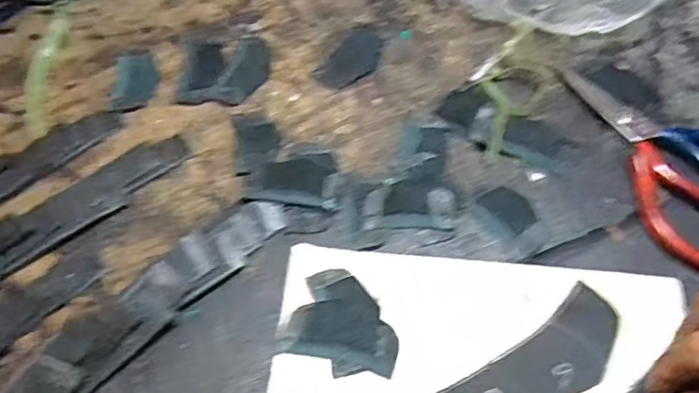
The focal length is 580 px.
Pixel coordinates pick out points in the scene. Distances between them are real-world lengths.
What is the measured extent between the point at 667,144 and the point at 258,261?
0.286 m

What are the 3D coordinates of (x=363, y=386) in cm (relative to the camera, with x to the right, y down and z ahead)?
(0.8, 10.0, 30.6)

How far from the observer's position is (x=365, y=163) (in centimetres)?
40.8

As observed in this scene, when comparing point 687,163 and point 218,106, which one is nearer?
point 687,163

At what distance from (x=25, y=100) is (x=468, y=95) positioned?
34.5 centimetres

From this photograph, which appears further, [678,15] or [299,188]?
[678,15]

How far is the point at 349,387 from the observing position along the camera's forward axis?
305 mm

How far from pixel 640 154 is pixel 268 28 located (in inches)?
11.90

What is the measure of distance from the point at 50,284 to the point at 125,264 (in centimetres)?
4.7

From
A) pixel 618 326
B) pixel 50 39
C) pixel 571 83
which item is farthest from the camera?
pixel 50 39

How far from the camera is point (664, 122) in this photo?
1.367ft

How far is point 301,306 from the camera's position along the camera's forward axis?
329 millimetres

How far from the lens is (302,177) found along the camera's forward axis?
401 millimetres

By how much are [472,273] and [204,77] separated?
0.262 meters

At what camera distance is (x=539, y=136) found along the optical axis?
41.0 centimetres

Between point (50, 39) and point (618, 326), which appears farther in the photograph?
point (50, 39)

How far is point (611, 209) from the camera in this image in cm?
37.8

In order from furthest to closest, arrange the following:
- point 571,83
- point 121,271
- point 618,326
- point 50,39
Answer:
point 50,39, point 571,83, point 121,271, point 618,326

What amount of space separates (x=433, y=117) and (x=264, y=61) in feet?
0.476

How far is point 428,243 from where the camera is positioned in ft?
1.224

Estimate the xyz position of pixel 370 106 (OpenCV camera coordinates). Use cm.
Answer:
(1.6, -6.7, 43.6)

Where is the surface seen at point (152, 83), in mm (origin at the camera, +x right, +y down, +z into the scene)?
(-157, -90, 461)

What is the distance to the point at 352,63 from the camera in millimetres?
459
